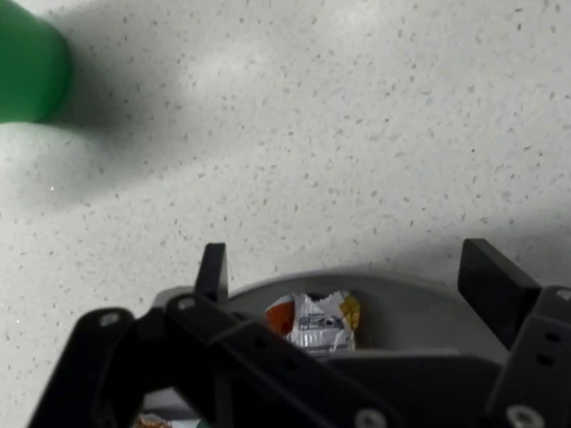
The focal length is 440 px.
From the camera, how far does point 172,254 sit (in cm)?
23.9

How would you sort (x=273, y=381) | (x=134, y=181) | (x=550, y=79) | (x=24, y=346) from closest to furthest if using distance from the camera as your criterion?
1. (x=273, y=381)
2. (x=550, y=79)
3. (x=134, y=181)
4. (x=24, y=346)

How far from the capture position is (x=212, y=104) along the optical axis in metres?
0.23

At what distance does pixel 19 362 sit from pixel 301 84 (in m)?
0.24

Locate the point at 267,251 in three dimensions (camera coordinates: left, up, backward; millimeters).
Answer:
(10, -20, -232)

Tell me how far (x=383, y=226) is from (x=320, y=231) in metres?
0.03

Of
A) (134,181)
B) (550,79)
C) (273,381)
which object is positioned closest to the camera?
(273,381)

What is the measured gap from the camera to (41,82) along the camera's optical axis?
206 millimetres

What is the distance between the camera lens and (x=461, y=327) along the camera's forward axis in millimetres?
222

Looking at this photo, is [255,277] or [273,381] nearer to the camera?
[273,381]

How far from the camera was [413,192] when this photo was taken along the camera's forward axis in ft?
0.72

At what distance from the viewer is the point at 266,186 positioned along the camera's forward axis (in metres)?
0.23

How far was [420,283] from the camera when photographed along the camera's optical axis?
223mm

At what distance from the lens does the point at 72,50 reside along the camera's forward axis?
231 millimetres

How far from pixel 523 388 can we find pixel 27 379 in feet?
0.92

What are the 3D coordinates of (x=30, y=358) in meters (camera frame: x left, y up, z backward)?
(0.156, -0.088, -0.258)

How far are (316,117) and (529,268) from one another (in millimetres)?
127

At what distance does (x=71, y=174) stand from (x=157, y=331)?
165mm

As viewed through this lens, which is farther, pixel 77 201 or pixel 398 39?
pixel 77 201

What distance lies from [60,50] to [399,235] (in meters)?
0.20

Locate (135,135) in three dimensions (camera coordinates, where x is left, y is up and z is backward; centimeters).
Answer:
(8.1, 4.3, -23.3)

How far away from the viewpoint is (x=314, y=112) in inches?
8.69

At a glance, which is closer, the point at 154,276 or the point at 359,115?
the point at 359,115
